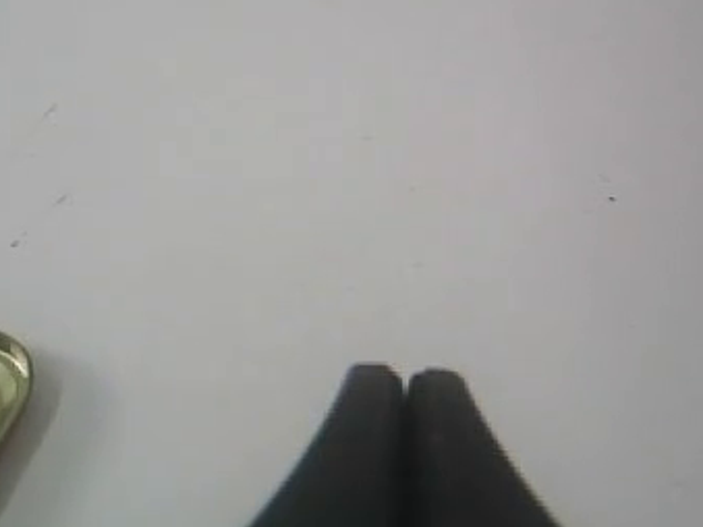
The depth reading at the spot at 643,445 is 0.324 metres.
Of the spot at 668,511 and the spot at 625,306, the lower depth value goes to the spot at 668,511.
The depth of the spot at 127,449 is 0.321 metres.
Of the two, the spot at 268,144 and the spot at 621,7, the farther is the spot at 621,7.
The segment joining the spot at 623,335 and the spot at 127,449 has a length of 0.170 metres.
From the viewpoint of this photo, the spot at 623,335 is 0.359 metres away.
